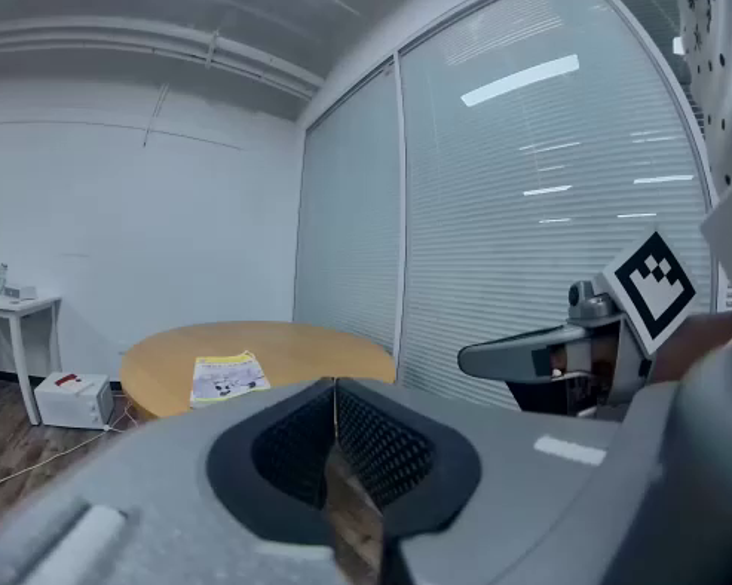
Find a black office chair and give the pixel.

There isn't a black office chair in this view.

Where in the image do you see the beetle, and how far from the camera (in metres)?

I can't see the beetle here.

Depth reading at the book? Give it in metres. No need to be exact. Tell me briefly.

About 0.5 m from the camera.

